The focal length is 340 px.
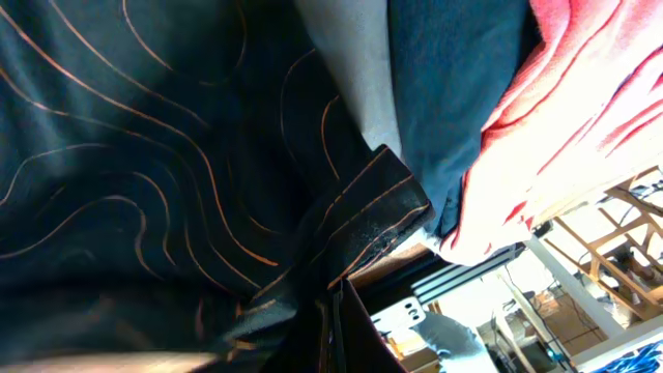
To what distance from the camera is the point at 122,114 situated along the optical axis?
0.135 m

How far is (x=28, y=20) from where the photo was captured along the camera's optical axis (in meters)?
0.106

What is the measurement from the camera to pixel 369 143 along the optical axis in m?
0.169

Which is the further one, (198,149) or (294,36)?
(198,149)

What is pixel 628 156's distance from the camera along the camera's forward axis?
0.845ft

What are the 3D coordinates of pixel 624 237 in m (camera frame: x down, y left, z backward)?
(0.263, -1.476, -1.660)

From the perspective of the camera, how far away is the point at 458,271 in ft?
1.004

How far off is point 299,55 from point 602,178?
11.39 inches

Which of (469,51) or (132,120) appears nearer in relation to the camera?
(469,51)

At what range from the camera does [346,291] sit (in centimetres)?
8.6

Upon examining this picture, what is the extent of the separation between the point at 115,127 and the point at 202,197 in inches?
1.85

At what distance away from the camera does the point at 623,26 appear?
120mm

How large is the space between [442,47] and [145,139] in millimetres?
125

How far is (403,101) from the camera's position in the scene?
0.484ft

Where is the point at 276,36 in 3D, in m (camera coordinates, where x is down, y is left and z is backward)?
(-0.056, 0.020, -0.127)

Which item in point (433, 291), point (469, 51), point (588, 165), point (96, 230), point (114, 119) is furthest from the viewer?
point (433, 291)

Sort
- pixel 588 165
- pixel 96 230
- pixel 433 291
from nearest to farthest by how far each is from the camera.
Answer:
pixel 96 230 < pixel 588 165 < pixel 433 291

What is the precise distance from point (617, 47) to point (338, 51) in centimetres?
10.9

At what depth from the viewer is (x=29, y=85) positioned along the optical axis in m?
0.118

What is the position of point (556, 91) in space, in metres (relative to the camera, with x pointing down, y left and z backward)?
(-0.036, -0.088, -0.129)

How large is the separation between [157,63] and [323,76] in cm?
6.4

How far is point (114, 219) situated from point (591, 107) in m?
0.236

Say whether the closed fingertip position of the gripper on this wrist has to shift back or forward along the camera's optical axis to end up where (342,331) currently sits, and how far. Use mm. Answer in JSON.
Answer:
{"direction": "back", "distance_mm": 26}

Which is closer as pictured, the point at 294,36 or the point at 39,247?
the point at 294,36

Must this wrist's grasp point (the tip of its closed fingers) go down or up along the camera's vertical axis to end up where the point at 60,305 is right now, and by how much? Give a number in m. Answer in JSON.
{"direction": "down", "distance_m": 0.025}

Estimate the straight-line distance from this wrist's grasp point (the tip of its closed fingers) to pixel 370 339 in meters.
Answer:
0.031

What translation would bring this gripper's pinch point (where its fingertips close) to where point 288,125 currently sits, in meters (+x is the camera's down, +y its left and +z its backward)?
(-0.061, 0.017, -0.053)
